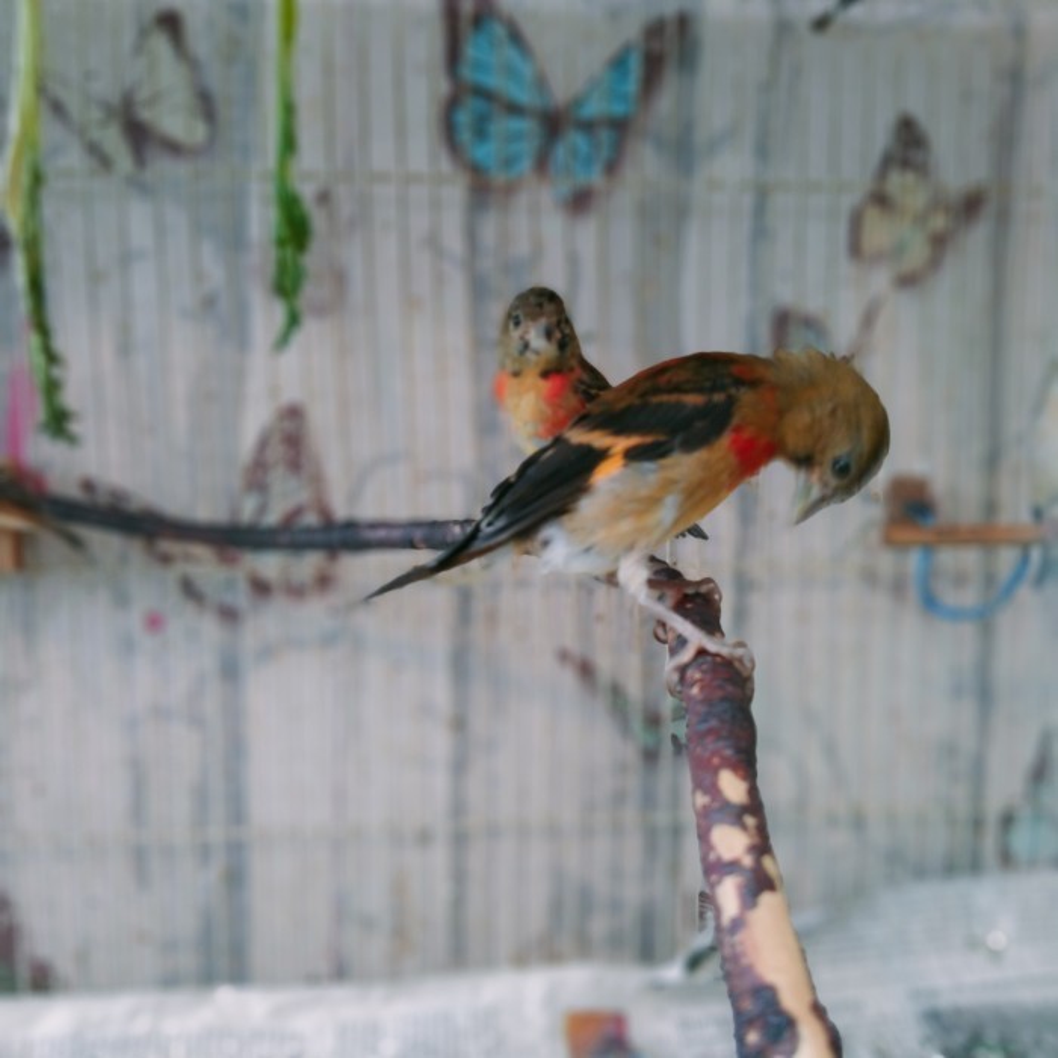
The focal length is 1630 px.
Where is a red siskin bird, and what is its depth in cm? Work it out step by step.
Pixel: (677, 467)
Opposite edges: (374, 594), (872, 390)
Size in pixels = sqrt((872 - 374)**2 + (594 - 390)**2) = 538 px
Actual size ~ 9.8 cm
Depth = focal length * actual size / size in pixels = 1630 * 9.8 / 538 = 29.7 cm
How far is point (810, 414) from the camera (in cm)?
28.8
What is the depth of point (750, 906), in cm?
22.7
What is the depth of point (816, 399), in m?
0.29
